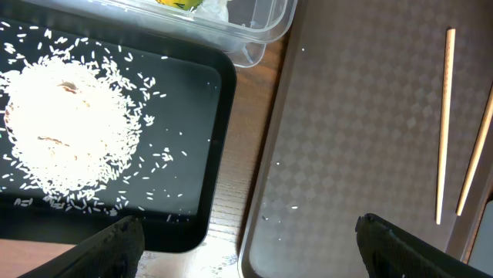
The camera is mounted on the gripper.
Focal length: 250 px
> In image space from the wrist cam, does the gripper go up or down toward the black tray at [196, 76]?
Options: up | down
up
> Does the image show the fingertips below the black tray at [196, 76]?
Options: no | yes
yes
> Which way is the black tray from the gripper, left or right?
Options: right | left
left
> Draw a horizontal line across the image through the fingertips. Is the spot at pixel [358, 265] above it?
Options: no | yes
no
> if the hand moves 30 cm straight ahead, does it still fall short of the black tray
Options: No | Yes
No
